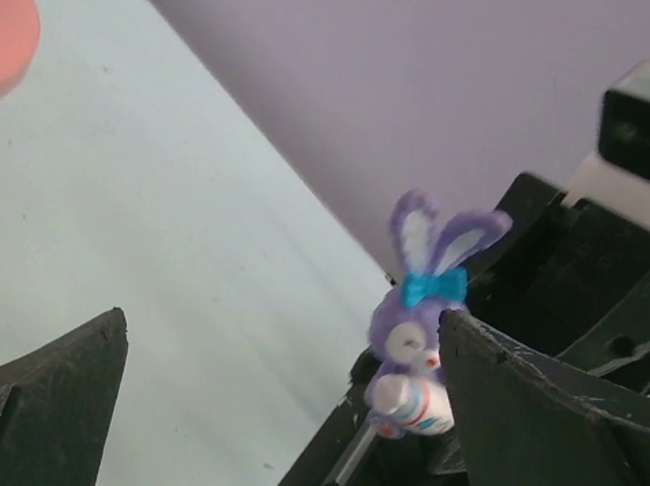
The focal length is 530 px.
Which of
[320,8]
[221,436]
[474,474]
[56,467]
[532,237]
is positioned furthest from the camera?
[320,8]

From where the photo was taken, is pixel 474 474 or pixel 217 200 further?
pixel 217 200

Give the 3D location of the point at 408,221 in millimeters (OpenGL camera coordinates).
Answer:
(26, 7, -173)

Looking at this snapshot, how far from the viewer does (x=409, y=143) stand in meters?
0.745

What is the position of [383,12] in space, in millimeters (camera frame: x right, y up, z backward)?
(74, 297, -702)

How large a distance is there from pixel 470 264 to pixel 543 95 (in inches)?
19.51

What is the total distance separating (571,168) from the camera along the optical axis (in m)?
0.668

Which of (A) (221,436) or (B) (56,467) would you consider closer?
(B) (56,467)

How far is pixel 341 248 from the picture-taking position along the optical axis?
717 millimetres

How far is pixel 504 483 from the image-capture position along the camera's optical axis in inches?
4.20

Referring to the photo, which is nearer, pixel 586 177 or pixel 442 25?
pixel 586 177

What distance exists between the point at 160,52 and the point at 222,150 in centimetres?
17.0

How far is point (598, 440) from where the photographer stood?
75mm

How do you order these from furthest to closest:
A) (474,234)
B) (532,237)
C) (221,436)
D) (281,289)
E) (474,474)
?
(281,289)
(221,436)
(532,237)
(474,234)
(474,474)

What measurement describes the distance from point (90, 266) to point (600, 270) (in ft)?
1.282

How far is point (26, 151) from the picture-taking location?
477 millimetres

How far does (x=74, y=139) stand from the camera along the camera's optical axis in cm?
52.3

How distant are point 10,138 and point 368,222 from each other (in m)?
0.496

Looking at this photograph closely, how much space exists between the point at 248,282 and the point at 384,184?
29.9 centimetres

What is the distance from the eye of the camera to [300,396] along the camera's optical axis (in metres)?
0.524

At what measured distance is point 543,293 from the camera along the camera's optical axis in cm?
24.2

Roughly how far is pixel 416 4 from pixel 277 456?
1.822 ft

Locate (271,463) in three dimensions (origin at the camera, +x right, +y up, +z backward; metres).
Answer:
(-0.047, -0.195, -0.460)
